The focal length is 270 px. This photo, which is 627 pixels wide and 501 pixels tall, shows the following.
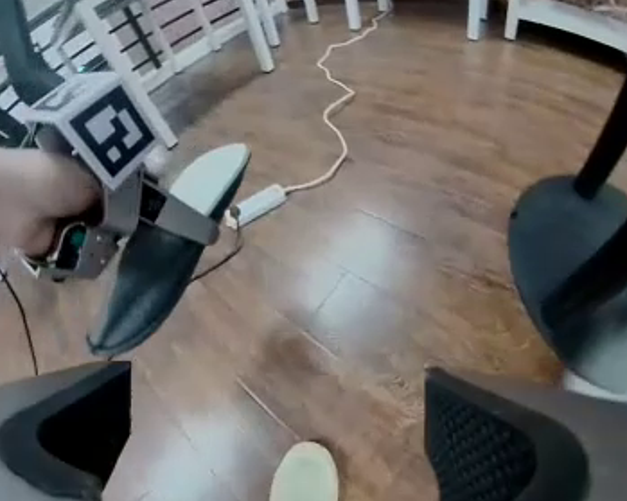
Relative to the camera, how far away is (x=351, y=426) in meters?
0.426

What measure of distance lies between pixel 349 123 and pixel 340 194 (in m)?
0.434

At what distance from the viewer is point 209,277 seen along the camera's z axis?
0.679m

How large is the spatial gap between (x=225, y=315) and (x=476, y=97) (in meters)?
1.291

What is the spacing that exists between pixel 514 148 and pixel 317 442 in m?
1.005

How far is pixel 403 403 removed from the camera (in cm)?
43.7

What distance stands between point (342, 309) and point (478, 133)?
80.3 cm

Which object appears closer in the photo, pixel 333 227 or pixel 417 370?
pixel 417 370

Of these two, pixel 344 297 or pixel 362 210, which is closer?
pixel 344 297

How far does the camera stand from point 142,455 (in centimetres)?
41.7

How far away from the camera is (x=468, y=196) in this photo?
27.33 inches

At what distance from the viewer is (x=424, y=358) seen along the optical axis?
1.568ft

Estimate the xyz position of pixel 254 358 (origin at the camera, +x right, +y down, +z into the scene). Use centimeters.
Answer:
(-11.8, 22.4, 53.0)

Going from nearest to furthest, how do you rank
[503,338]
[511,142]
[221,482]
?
1. [221,482]
2. [503,338]
3. [511,142]

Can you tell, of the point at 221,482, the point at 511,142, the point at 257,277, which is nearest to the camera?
the point at 221,482

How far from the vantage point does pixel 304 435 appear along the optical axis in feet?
1.400

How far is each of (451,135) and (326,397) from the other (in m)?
0.908

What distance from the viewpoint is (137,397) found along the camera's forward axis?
1.629 feet

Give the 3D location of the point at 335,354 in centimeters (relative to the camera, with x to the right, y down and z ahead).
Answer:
(4.4, 20.1, 51.1)

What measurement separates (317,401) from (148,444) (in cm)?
36.6

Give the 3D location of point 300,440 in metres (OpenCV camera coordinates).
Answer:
(-0.014, 0.333, 0.422)

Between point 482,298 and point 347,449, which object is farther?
point 482,298

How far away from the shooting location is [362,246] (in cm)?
65.7
